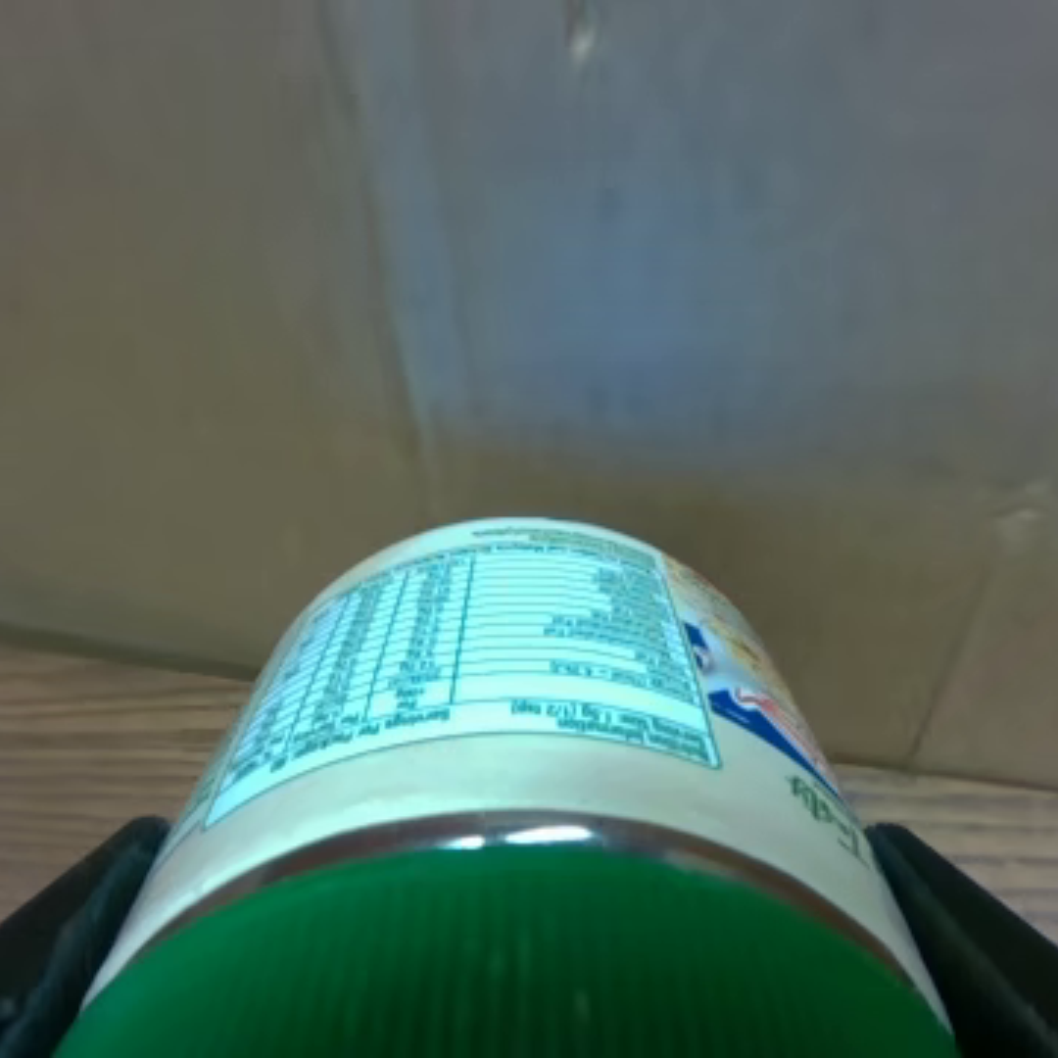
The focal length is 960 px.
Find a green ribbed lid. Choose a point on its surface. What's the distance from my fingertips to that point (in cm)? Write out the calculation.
Where the fingertips would meet: at (545, 874), depth ~ 9.5 cm
Green ribbed lid: at (559, 950), depth ~ 5.8 cm
Forward = object depth - fingertip depth = 5.8 - 9.5 = -3.7 cm
Right of the fingertips ~ 0.1 cm
Down from the fingertips ~ -0.9 cm
Total distance = sqrt(forward**2 + right**2 + down**2) = sqrt((-3.7)**2 + 0.1**2 + (-0.9)**2) = 3.8 cm
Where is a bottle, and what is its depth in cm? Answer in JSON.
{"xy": [512, 853], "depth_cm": 6.4}
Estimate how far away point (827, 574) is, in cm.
24.5
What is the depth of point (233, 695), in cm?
33.8
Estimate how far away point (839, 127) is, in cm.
16.3
